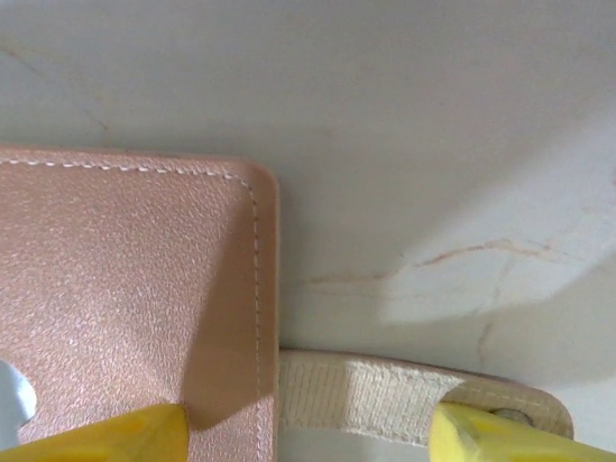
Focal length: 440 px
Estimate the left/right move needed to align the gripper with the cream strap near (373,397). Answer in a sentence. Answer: Centering the tool tip on the cream strap near (373,397) calls for a sideways translation of 1.4 centimetres to the right.
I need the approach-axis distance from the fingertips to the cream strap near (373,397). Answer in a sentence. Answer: In the pointing direction, the distance still to close between the jaws and the cream strap near (373,397) is 0.5 centimetres.
